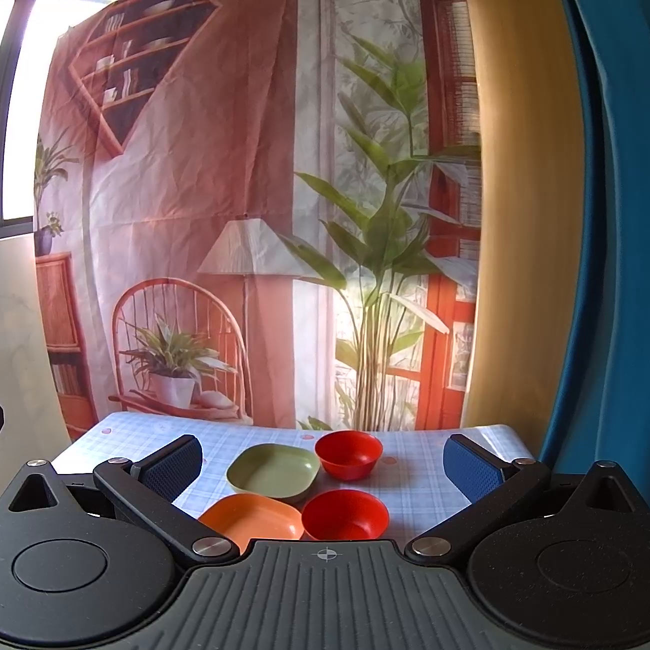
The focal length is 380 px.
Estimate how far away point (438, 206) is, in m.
0.69
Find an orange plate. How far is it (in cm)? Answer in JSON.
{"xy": [244, 517], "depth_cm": 51.5}
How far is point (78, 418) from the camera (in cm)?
105.4
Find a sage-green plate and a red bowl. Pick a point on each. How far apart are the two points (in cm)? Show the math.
Sage-green plate: pixel (283, 472), depth: about 63.8 cm
Red bowl: pixel (335, 515), depth: about 50.6 cm
Offset across the image: about 9.1 cm
Depth offset = 63.8 - 50.6 = 13.2 cm
Distance = sqrt(offset across the image^2 + depth offset^2) = sqrt(9.1^2 + 13.2^2) = 16.0 cm
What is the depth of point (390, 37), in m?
0.59
